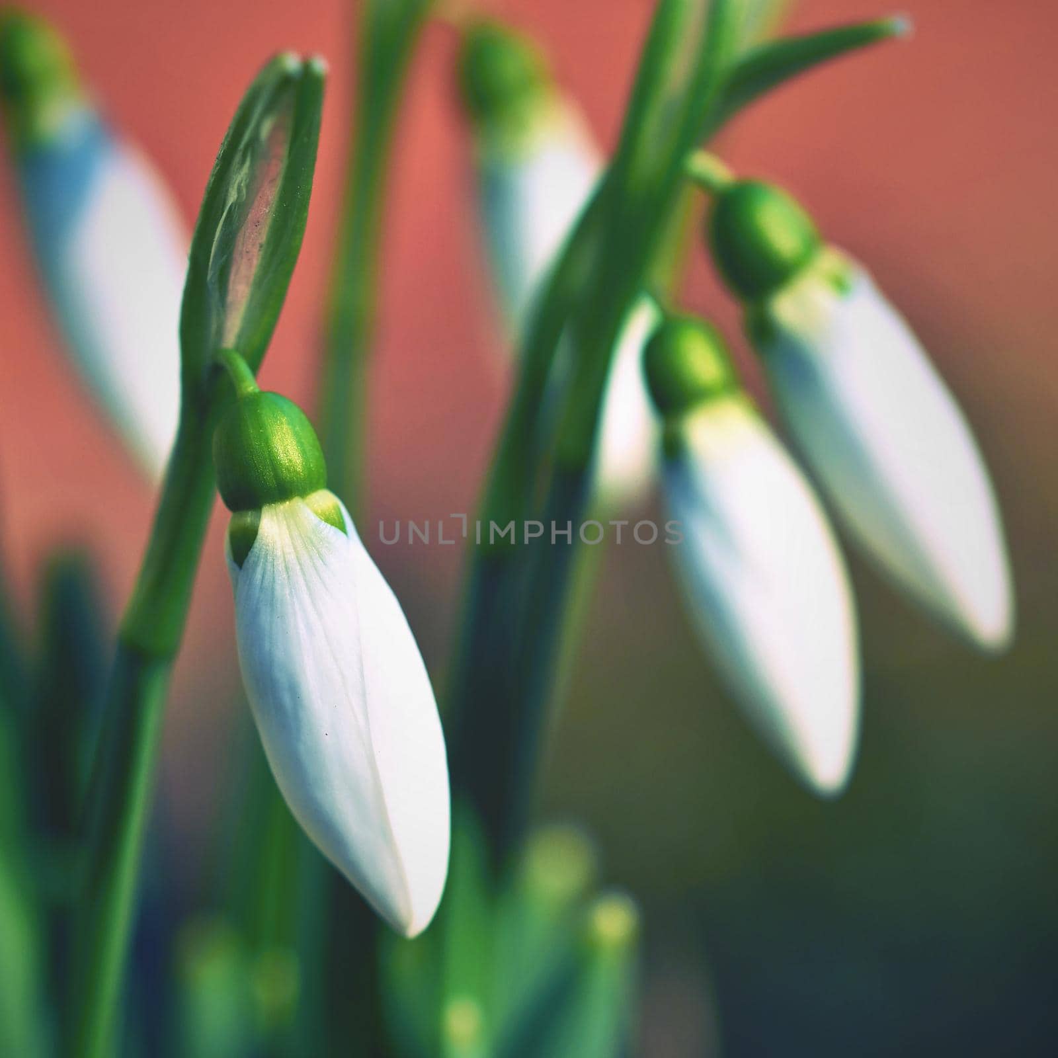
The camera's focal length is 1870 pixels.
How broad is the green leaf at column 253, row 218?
4 millimeters
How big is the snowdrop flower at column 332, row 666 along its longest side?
24 millimeters
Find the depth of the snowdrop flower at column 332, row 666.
76 millimeters
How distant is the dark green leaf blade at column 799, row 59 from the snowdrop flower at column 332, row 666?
37 millimeters
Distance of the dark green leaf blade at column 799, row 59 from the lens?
89 millimeters
